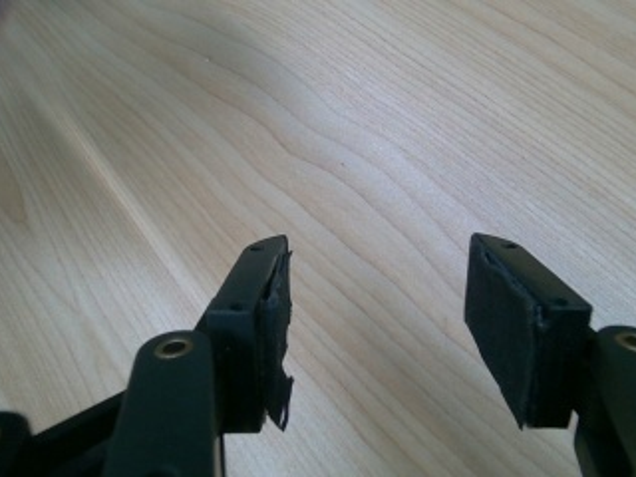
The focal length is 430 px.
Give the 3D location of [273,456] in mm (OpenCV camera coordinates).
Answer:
(-15, 73, 146)

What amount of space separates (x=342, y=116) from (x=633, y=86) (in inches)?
4.78

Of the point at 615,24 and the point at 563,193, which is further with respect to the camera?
the point at 615,24

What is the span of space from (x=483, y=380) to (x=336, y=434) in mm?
53

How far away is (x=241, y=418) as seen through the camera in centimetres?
7.3

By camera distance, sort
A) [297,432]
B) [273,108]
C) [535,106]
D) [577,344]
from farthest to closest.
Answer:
[273,108] → [535,106] → [297,432] → [577,344]

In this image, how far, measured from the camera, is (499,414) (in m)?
0.138

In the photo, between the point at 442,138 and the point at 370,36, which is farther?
the point at 370,36

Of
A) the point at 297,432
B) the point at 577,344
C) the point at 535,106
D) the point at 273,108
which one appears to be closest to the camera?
the point at 577,344

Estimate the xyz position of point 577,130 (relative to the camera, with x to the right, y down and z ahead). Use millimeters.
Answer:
(105, -44, 168)

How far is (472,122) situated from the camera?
0.178m

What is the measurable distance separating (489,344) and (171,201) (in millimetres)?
146

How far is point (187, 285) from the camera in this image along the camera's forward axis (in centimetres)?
17.3

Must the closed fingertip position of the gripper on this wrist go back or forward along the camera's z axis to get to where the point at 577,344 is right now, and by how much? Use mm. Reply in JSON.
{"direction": "back", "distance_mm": 45}

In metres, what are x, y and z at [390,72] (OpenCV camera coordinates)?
(0.033, -0.075, 0.194)

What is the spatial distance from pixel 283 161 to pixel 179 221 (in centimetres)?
5.0

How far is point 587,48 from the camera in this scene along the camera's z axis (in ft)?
0.592

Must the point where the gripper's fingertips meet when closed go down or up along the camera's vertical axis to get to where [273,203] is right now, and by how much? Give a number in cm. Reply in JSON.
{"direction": "up", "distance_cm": 2.1}

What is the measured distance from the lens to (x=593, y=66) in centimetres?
17.7

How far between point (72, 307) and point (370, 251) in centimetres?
12.2

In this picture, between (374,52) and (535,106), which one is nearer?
(535,106)

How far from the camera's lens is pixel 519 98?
0.178m

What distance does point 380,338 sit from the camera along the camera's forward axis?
0.503 feet

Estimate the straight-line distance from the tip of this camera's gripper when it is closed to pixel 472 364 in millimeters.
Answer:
62

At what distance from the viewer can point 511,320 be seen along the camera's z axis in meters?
0.076

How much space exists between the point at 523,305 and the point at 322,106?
0.474 feet

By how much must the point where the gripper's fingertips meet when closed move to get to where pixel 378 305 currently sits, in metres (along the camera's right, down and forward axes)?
(0.007, 0.018, 0.046)
